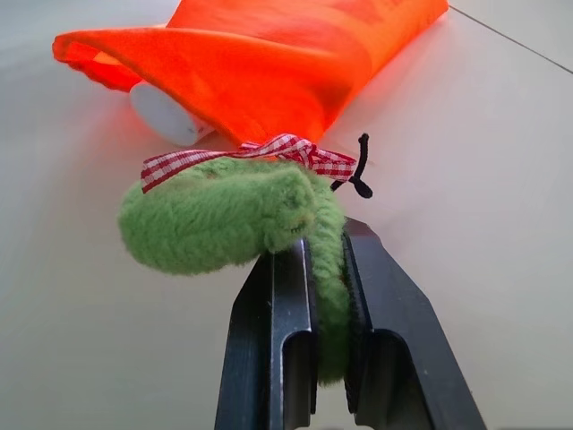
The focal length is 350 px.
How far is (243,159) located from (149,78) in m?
0.081

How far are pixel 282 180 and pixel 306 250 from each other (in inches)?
0.58

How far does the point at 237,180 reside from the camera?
7.1 centimetres

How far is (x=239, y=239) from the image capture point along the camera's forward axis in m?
0.067

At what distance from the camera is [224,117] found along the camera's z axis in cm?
14.4

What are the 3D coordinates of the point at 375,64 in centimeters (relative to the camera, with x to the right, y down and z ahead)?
(4.8, -7.8, 18.4)

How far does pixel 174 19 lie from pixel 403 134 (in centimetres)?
13.1

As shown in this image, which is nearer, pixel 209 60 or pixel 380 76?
pixel 209 60

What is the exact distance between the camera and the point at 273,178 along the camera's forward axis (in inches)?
2.70

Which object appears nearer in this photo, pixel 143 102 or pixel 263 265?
pixel 263 265

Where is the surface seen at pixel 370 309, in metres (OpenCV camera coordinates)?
(0.015, 0.016, 0.059)

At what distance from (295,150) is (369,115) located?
0.355 feet

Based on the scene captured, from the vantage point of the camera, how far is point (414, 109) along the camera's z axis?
0.188 m

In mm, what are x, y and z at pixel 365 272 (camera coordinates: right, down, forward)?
(15, 11, 66)

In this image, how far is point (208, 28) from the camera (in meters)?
0.171

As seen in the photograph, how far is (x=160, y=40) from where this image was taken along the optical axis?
0.143 m

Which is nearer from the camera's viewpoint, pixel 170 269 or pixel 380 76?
pixel 170 269

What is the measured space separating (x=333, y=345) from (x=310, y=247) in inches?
0.75

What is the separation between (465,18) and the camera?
0.243 m

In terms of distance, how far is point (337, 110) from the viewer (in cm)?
16.4

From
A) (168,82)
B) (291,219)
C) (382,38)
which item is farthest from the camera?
(382,38)

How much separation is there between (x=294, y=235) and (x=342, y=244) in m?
0.013

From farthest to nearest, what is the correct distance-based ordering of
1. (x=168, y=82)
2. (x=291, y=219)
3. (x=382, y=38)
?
(x=382, y=38) → (x=168, y=82) → (x=291, y=219)
